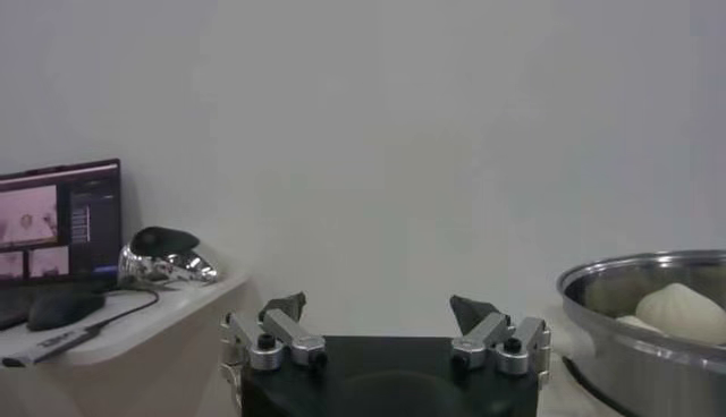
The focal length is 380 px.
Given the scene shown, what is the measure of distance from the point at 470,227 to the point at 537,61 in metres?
0.316

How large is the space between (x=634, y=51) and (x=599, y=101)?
9.9 centimetres

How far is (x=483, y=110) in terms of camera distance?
0.677m

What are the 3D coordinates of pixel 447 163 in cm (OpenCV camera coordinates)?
(15.6, -9.4, 69.0)

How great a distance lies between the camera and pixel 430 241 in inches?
27.54

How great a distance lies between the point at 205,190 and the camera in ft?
2.591

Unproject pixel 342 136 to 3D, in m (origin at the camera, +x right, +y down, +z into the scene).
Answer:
(-0.041, -0.152, 0.728)

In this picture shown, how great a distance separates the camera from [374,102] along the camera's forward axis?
71.3cm

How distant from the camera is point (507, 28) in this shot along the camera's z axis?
2.188 ft

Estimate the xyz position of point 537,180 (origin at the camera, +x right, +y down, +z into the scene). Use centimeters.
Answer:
(30.9, -6.0, 66.2)

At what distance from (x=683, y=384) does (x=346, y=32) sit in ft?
2.325

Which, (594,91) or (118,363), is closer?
(594,91)

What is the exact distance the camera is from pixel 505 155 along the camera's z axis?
2.201 ft

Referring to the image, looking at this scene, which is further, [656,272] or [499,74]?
[499,74]

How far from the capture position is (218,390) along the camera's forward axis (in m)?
0.802

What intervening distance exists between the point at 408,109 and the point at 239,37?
0.383 metres

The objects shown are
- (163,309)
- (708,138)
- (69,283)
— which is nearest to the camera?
(163,309)

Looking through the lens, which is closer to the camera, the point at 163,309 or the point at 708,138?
the point at 163,309

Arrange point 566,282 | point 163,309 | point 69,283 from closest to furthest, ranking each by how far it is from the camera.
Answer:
1. point 566,282
2. point 163,309
3. point 69,283

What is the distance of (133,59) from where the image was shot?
817 mm

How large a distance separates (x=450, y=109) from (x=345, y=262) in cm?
35.0

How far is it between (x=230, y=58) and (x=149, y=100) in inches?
8.34

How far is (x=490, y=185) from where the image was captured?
677 millimetres
